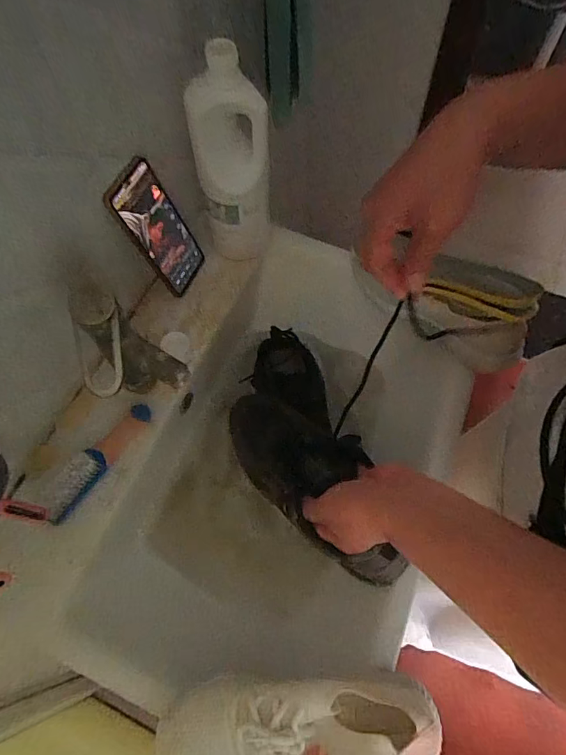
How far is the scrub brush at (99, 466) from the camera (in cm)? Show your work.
Edge pixels: (146, 404), (48, 518)
Physical size across the view ≈ 17.2 cm
Apparent size = sqrt((146 - 48)^2 + (518 - 404)^2) = 150 px
Focal length ≈ 430 px
Distance from the camera = focal length * physical size / apparent size = 430 * 17.2 / 150 = 49.3 cm
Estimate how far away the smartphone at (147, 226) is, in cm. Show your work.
Edge pixels: (119, 173), (195, 277)
Physical size across the view ≈ 16.1 cm
Apparent size = sqrt((195 - 119)^2 + (277 - 173)^2) = 129 px
Distance from the camera = focal length * physical size / apparent size = 430 * 16.1 / 129 = 53.7 cm
